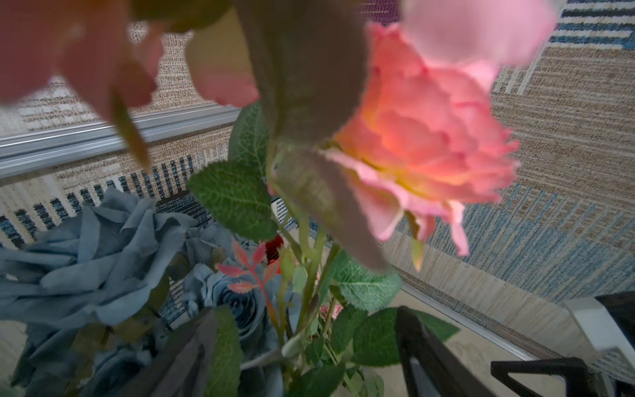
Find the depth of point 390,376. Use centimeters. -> Around 40.7 cm.
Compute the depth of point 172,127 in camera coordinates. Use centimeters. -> 32.8 cm, roughly.
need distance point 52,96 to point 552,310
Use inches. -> Roughly 33.7 in.
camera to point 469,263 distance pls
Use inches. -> Close to 20.0 in.
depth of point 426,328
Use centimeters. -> I'd estimate 7.7 cm.
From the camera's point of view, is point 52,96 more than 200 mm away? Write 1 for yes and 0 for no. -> 1
